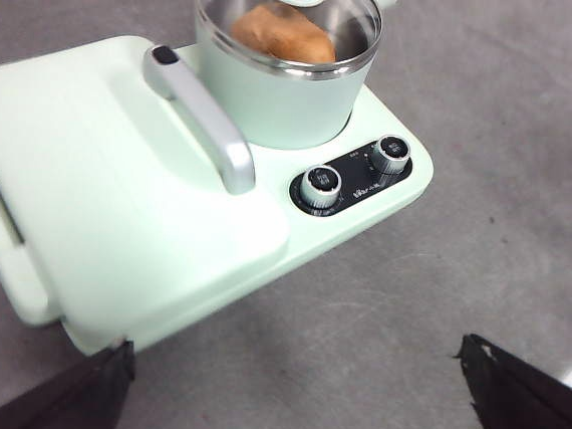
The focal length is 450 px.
**Question:** Does the orange-brown potato lie on the left-hand or right-hand side of the gripper?
a. left
b. right
**Answer:** a

**Question:** Give the along-axis distance from the fingertip plane to the orange-brown potato.
a. 31.1 cm
b. 16.9 cm
**Answer:** a

